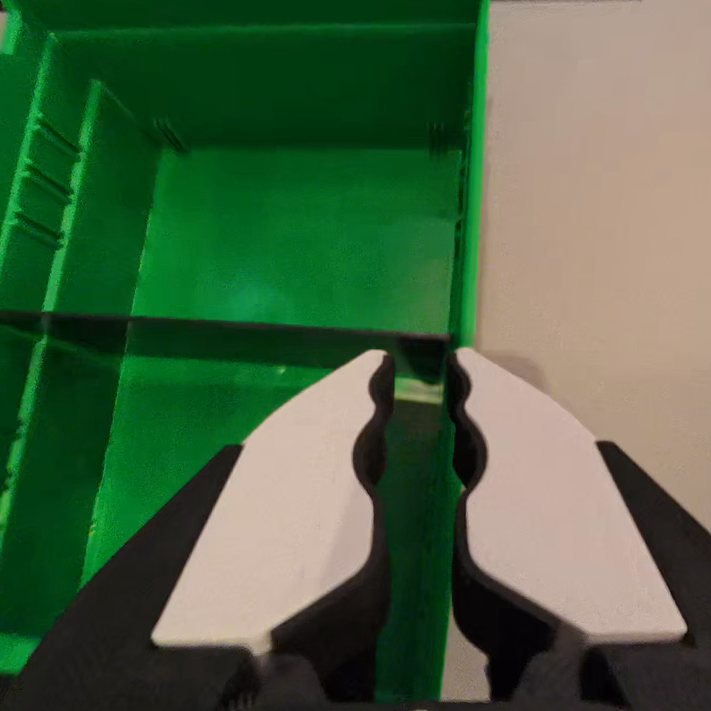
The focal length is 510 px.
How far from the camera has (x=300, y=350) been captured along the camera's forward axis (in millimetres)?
242

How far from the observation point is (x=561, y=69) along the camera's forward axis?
0.290 meters

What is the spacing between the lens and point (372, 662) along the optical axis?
0.239m

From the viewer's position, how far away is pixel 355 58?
24.9 cm

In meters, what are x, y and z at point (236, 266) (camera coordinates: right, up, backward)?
(-0.064, 0.049, -0.309)

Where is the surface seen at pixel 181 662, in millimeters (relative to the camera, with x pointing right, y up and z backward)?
(-20, -37, -63)

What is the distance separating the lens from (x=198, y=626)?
66mm

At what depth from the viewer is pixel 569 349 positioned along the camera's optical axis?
251 millimetres

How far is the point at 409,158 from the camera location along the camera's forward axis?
298 millimetres

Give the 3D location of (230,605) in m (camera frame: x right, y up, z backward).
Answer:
(-0.016, -0.033, -0.068)

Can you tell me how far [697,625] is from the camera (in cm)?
5.7

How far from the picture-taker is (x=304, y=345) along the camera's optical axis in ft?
0.763
